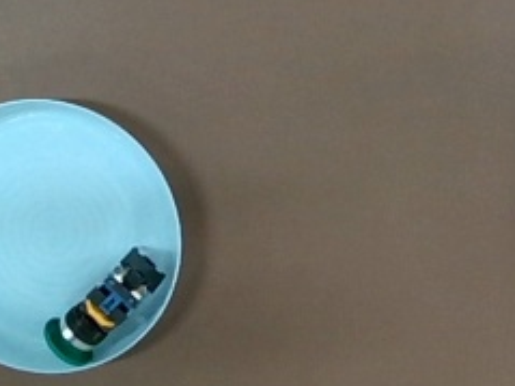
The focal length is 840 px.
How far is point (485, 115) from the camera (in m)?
0.545
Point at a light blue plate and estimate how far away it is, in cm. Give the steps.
Position in the image: (33, 197)
Edge pixels: (44, 100), (44, 371)
Size in pixels = 371 - 100 = 271 px
Actual size ≈ 18.3 cm
Distance from the camera = focal length * actual size / size in pixels = 840 * 18.3 / 271 = 56.7 cm
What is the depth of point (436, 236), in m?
0.555
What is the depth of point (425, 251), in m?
0.557
